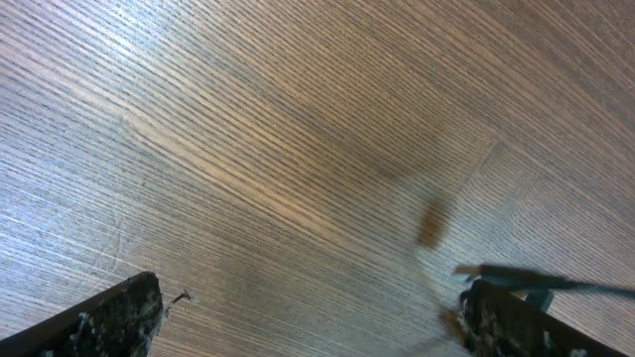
How far away does pixel [576, 215] sit from the point where this was shot? Use a full sentence. Answer: From the lens, pixel [576, 215] is about 0.197 m away.
How far away does pixel [401, 336] sit from the point where this was shot? Use a full sentence. Answer: From the lens, pixel [401, 336] is about 0.198 m away.
How far away does pixel [140, 19] sit from the point where this was shot? Use a full sentence. Answer: From the lens, pixel [140, 19] is about 0.134 m away.
How far away does pixel [41, 320] sit from the point where this was shot? Use a full sentence. Answer: From the lens, pixel [41, 320] is about 0.159 m away.
How far away does pixel [147, 155] sit from the point where this was shot? Use a full sentence. Answer: From the lens, pixel [147, 155] is about 0.148 m away.
How far away does pixel [258, 317] sit from the point where this was shot? Use a full sentence. Answer: From the lens, pixel [258, 317] is about 0.178 m away.
